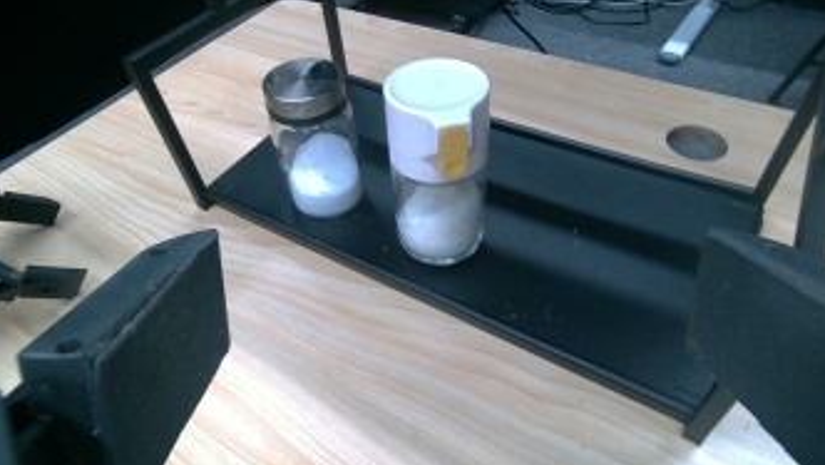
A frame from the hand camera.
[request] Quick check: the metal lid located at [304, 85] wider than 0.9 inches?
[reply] yes
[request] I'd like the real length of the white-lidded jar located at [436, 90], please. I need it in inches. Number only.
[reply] 5.2
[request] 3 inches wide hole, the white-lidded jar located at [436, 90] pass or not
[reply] yes
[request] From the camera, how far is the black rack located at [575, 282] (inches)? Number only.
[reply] 14.1
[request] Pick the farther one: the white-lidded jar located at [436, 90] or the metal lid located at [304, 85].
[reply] metal lid
